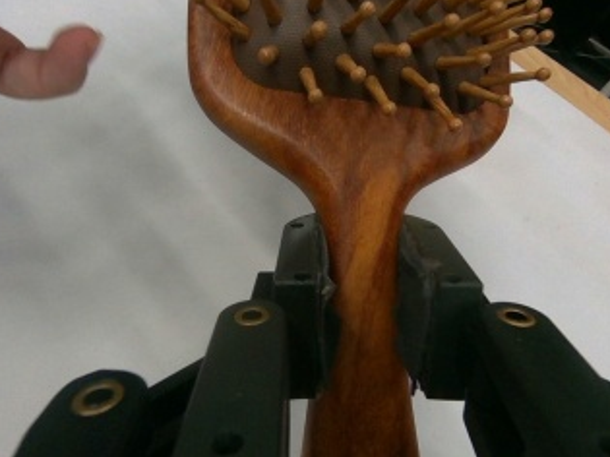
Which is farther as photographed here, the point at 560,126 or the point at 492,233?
the point at 560,126

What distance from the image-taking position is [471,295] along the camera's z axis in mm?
65

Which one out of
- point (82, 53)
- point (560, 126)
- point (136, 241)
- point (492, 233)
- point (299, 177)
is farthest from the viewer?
point (560, 126)

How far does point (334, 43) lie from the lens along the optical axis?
3.35 inches

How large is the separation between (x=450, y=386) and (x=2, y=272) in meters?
0.204

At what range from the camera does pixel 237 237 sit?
0.745 feet

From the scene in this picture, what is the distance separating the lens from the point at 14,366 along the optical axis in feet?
0.571

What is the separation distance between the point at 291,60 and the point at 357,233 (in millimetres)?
37

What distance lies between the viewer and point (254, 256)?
0.731 feet

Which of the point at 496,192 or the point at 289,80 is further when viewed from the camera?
the point at 496,192

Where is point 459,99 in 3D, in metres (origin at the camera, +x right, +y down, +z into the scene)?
(0.033, -0.027, 0.087)

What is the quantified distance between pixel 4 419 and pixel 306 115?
17.0 cm

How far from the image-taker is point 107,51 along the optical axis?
0.940ft

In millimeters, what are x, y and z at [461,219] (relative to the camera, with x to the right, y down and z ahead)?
(100, -6, 265)

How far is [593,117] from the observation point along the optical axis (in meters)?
0.399

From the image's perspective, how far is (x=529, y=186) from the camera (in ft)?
0.967

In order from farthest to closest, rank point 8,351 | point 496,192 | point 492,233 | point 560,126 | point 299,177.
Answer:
1. point 560,126
2. point 496,192
3. point 492,233
4. point 8,351
5. point 299,177

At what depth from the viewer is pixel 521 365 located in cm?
5.5

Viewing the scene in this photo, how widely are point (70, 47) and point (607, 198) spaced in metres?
0.347

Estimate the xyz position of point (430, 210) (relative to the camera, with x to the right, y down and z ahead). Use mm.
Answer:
(80, -12, 265)

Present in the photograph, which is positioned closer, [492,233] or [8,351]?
[8,351]

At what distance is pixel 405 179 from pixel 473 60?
0.029 metres

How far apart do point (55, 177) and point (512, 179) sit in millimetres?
290
